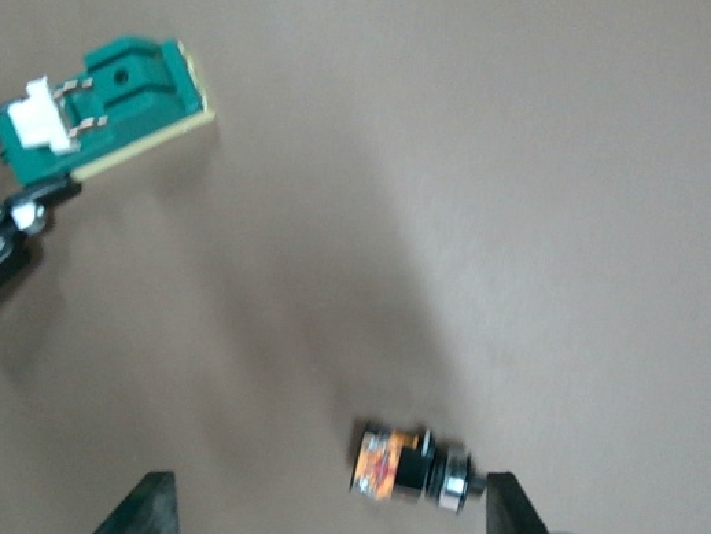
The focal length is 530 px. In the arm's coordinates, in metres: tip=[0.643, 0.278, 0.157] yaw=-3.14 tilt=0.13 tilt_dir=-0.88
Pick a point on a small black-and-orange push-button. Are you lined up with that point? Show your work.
Small black-and-orange push-button: at (415, 468)
Where the gripper would land: (366, 389)
Offset right in the image ≈ 0.029 m
Offset up in the image ≈ -0.040 m
Image right, in the arm's axes = (cos(yaw), sin(yaw)) = (cos(-3.14), sin(-3.14)) = (-1.000, -0.002)
Image up, in the arm's axes = (-sin(yaw), cos(yaw)) = (0.002, -1.000)
Move = offset right × image right + offset up × image up = 0.029 × (-1.000, -0.002) + (-0.040) × (0.002, -1.000) = (-0.029, 0.040) m
Goal = tip + move = (0.643, 0.278) + (-0.029, 0.040) = (0.614, 0.318) m
Distance to move = √((-0.029)² + 0.040²) = 0.049 m
Lined up (within 0.02 m)? 0.049 ≥ 0.02, so no
